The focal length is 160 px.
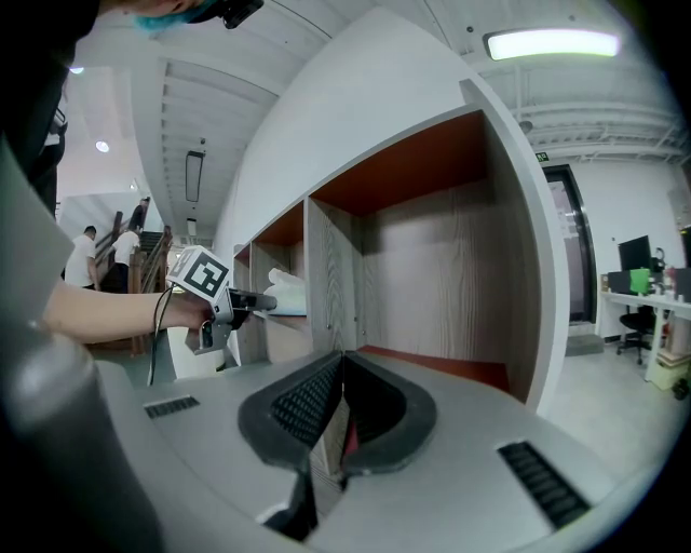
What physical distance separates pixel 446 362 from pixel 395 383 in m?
0.195

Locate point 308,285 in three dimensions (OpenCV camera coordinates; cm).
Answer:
(-5.5, 1.5, 22.9)

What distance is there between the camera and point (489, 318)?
0.175 metres

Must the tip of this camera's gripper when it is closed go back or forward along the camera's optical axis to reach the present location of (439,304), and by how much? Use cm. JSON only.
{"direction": "forward", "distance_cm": 11.7}

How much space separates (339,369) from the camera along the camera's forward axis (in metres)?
0.098

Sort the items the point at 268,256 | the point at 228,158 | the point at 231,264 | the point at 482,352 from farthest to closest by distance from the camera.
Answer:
the point at 228,158 → the point at 231,264 → the point at 268,256 → the point at 482,352

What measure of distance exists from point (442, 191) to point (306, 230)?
220mm

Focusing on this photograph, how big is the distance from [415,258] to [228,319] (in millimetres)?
318

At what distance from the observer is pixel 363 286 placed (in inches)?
12.53

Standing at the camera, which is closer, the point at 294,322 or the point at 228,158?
the point at 294,322

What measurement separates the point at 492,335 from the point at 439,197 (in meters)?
0.217

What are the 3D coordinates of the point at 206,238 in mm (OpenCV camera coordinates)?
(-3270, -866, 3053)

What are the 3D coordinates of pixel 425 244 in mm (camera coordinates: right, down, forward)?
(125, -48, 239)

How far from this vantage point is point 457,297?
0.678ft

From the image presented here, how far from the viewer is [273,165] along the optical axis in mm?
697

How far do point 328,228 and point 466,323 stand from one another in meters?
0.258

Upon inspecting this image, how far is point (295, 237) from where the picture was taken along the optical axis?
1.450 ft

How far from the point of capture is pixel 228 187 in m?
2.017

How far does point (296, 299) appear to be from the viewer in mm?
321

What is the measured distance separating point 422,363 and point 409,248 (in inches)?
7.11

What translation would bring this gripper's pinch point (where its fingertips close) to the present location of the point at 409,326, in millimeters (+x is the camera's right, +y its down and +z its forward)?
(112, 33, 149)

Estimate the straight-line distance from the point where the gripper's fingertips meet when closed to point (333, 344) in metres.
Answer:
0.155

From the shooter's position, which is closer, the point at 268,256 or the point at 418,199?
the point at 418,199

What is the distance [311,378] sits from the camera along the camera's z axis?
75mm

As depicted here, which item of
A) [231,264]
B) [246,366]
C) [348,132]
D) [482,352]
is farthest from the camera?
[231,264]

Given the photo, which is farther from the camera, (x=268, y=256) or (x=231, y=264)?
(x=231, y=264)

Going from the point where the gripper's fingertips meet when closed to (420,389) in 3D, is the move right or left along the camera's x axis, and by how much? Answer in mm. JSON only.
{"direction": "right", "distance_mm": 40}
